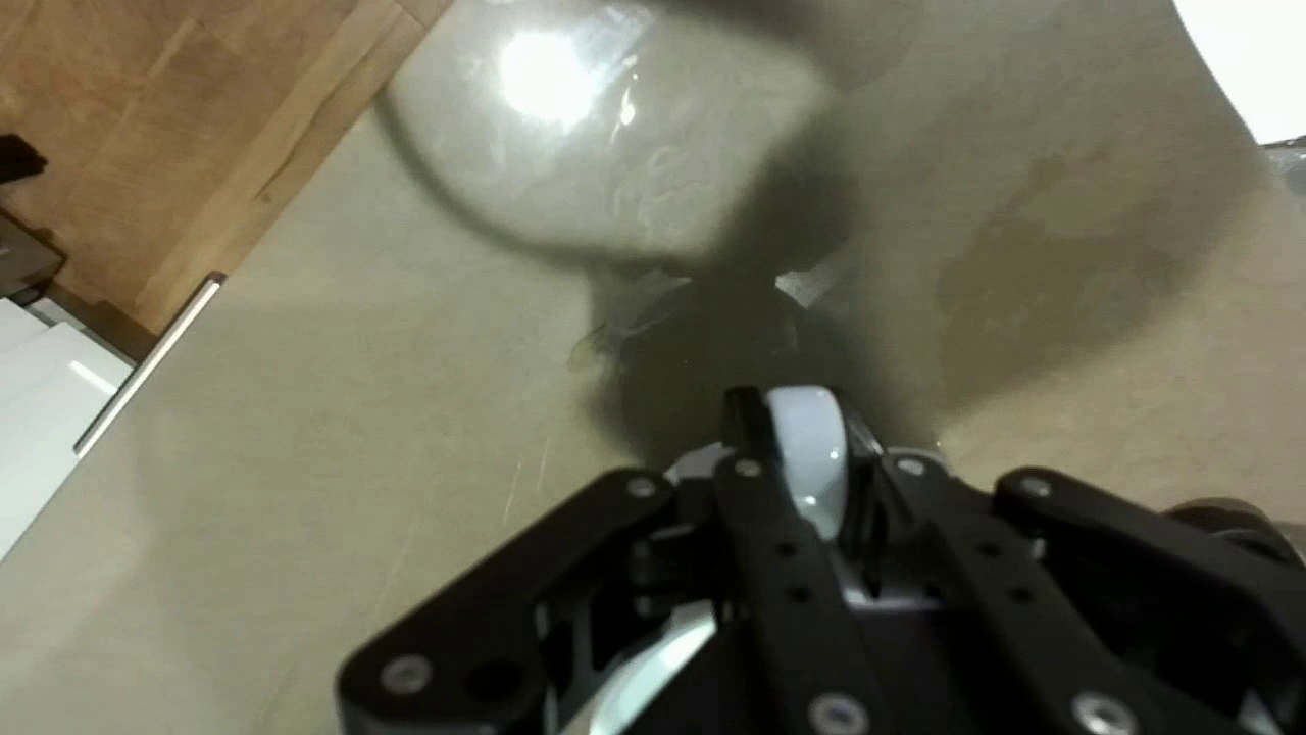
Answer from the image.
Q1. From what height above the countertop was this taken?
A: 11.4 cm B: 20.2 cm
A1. B

